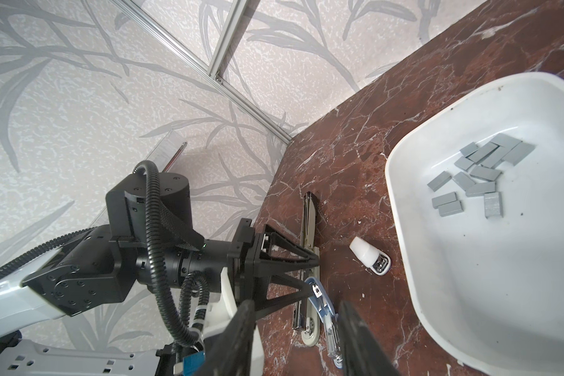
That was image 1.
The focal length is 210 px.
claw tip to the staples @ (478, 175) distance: 28 centimetres
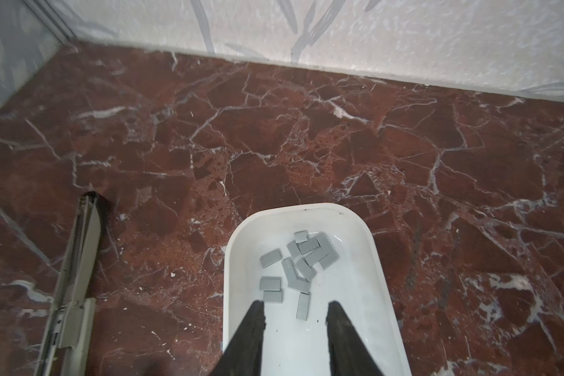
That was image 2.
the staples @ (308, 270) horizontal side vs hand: right
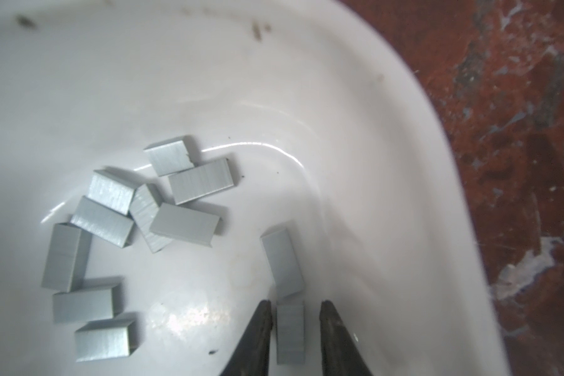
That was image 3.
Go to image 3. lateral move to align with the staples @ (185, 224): 5 centimetres left
